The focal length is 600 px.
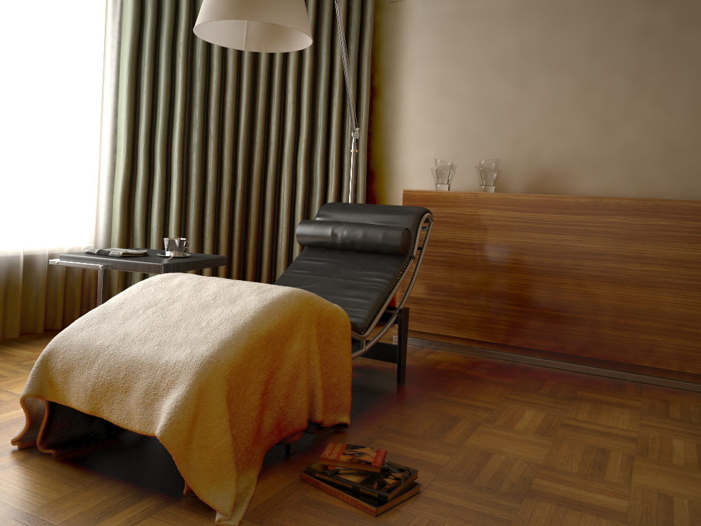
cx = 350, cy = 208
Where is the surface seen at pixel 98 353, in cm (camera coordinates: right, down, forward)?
(-71, 41, 170)

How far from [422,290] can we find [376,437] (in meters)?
1.46

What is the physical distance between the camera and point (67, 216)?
3.24 meters

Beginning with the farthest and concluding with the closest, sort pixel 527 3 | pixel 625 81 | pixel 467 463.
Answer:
pixel 527 3
pixel 625 81
pixel 467 463

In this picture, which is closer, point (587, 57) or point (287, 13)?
point (287, 13)

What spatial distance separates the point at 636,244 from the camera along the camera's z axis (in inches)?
116

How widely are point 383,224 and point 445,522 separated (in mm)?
1468

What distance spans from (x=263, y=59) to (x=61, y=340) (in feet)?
7.69

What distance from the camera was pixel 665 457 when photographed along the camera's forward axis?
2039 millimetres

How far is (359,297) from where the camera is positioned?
2576 mm

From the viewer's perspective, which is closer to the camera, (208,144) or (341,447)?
(341,447)

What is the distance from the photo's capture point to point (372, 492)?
5.26 feet

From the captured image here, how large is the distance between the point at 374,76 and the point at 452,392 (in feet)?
7.48

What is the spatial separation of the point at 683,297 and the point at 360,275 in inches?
60.8

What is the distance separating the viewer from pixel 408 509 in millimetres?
1591

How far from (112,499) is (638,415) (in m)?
2.00

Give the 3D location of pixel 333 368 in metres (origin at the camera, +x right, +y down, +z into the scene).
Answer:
(-0.06, 0.55, 2.10)

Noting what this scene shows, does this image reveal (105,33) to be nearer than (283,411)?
No

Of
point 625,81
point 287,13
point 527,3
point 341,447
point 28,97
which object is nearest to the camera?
point 341,447

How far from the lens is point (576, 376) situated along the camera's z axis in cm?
300

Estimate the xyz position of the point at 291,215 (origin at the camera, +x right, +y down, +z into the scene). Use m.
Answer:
(-0.38, 0.04, 3.88)

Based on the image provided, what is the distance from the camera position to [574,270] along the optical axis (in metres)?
3.09

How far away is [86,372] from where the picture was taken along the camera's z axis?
5.51ft
